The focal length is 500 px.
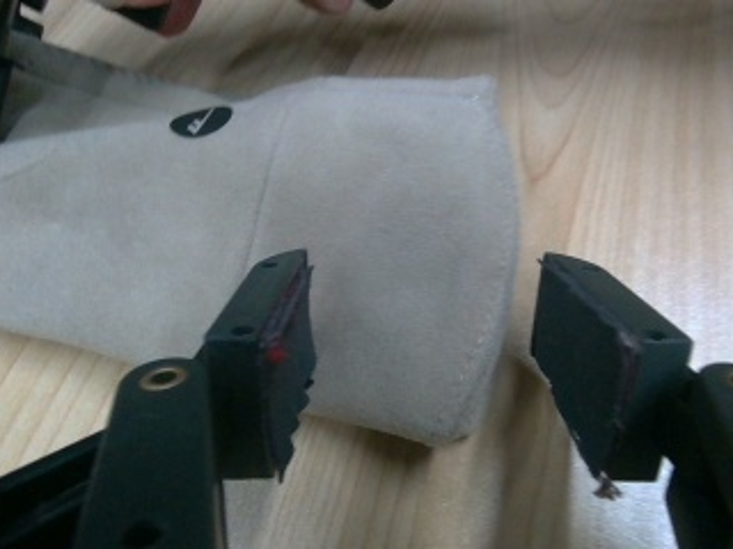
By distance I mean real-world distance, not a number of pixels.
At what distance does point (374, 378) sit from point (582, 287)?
0.136 ft

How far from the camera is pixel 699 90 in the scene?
0.483ft

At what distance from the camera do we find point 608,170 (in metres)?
0.136

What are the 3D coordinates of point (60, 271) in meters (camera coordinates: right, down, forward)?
(-0.074, -0.001, 0.121)

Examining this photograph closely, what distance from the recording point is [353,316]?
0.330 ft

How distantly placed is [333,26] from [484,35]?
0.191 feet

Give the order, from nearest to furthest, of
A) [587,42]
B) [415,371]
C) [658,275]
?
[415,371] → [658,275] → [587,42]

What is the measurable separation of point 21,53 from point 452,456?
0.579 feet

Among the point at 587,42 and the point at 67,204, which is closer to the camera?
the point at 67,204

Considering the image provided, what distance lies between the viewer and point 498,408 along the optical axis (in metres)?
0.104

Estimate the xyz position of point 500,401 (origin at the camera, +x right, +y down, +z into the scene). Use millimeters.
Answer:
(28, 27, 103)

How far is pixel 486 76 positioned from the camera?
6.40 inches

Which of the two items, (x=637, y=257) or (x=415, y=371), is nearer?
(x=415, y=371)

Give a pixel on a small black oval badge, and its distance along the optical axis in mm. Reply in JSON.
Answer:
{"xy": [200, 122], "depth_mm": 127}

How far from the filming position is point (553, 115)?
5.93 inches

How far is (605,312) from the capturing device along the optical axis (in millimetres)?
72

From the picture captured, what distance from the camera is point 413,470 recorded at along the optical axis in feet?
0.336

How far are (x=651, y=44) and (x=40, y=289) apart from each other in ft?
0.638
